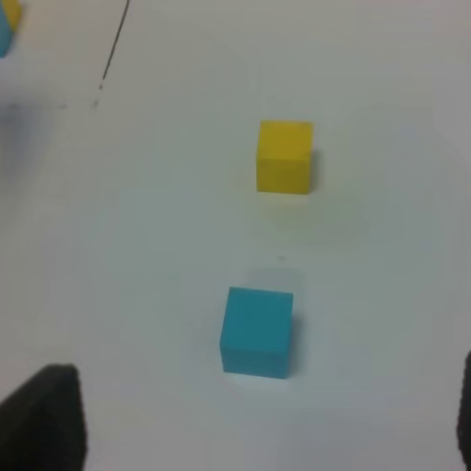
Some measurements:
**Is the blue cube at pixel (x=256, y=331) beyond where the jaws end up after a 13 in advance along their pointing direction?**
No.

